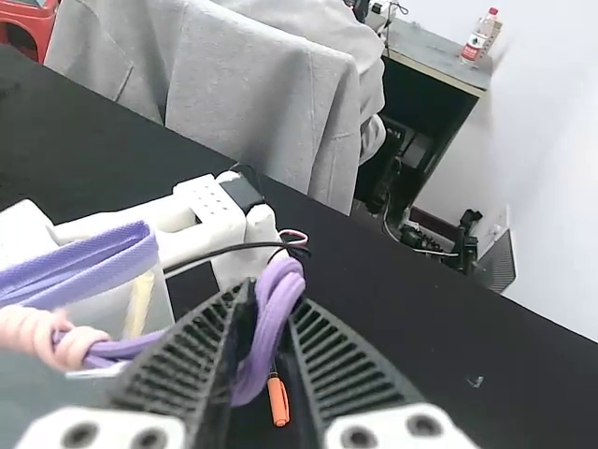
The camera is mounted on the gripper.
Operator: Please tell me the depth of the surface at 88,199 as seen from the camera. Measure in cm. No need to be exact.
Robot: about 51 cm
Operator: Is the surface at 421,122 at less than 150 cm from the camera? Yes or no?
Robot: no
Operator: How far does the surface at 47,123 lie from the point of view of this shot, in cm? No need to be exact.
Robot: about 61 cm
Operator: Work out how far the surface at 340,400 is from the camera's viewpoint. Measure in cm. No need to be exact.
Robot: about 9 cm
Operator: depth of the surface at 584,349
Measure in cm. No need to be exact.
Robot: about 54 cm
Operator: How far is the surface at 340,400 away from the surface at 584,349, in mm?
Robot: about 596 mm
